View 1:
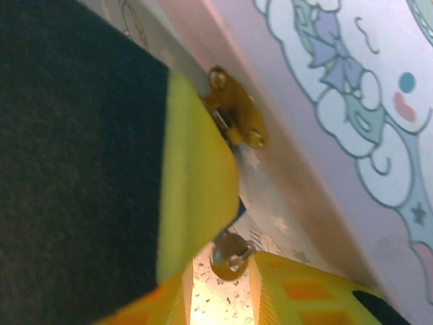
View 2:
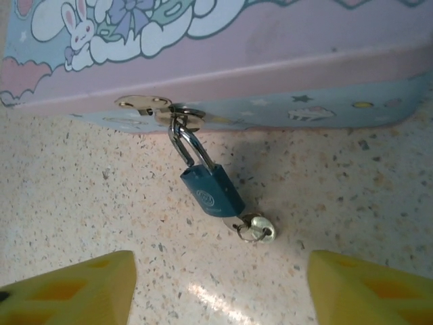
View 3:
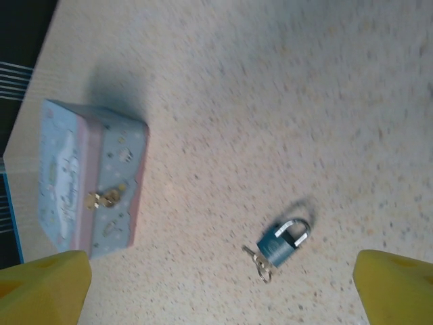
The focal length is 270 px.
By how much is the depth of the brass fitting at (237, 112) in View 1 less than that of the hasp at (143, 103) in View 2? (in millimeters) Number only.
28
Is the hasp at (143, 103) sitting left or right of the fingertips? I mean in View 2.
left
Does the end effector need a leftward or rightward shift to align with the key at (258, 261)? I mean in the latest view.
right
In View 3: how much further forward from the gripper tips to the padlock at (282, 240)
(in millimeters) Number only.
83
